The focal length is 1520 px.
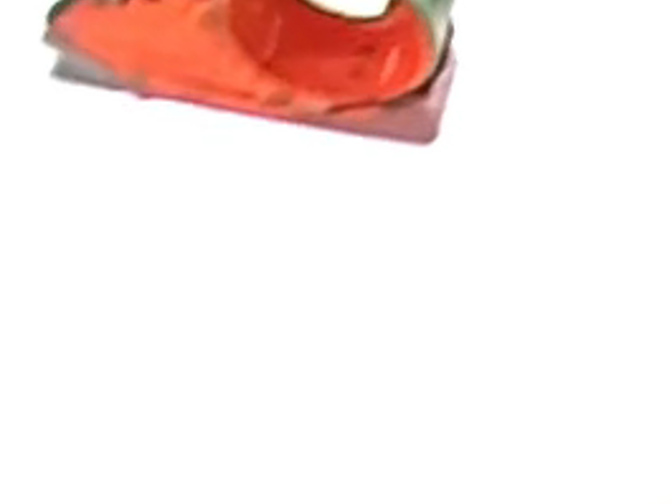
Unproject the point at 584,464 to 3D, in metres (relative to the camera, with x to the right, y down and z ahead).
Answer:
(0.161, 0.138, 0.984)

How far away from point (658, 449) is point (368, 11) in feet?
1.569

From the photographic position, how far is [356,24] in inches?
23.60

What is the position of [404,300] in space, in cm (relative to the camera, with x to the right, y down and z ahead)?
(4.1, 2.9, 91.7)

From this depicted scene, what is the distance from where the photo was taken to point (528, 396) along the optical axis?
975mm

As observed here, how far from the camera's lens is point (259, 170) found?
2.724ft

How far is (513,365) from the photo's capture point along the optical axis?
0.967m

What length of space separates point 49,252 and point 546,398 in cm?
36.2

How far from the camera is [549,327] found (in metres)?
0.944

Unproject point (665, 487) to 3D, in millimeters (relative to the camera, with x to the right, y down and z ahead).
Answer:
(215, 154, 986)

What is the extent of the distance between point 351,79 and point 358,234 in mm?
303

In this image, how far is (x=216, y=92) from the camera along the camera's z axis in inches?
23.14

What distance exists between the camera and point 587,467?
0.985 m

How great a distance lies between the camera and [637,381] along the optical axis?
3.136ft

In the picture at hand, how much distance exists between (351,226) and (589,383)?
0.654 ft

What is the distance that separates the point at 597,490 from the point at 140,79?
519 mm

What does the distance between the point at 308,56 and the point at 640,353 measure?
0.439 m

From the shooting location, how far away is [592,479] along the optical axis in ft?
3.250
